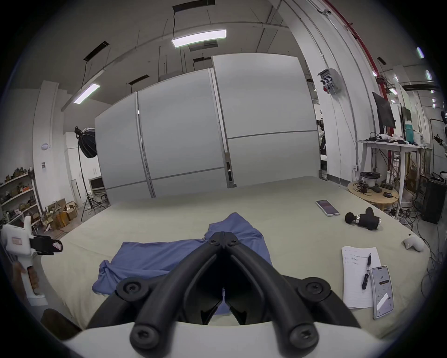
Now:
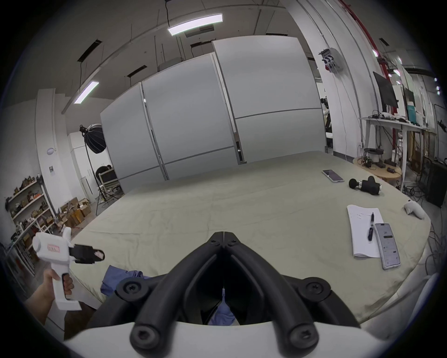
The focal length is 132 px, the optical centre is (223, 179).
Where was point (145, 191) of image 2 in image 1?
[127, 207]
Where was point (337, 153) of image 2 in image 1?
[330, 176]
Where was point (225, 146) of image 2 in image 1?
[215, 166]
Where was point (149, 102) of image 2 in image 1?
[142, 113]
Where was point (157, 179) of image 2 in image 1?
[143, 194]
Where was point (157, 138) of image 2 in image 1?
[147, 151]
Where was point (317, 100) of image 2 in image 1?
[313, 122]
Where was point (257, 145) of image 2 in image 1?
[249, 168]
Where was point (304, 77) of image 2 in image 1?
[301, 98]
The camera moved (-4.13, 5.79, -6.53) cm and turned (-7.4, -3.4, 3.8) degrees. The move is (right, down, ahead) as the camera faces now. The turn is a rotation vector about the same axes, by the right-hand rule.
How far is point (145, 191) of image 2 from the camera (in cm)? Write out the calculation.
Same point in image 1: (127, 207)
Lens distortion: too large to triangulate
Depth ≈ 110.6 cm
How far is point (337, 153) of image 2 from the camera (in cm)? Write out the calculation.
Same point in image 1: (330, 176)
Lens distortion: too large to triangulate
Depth ≈ 185.3 cm
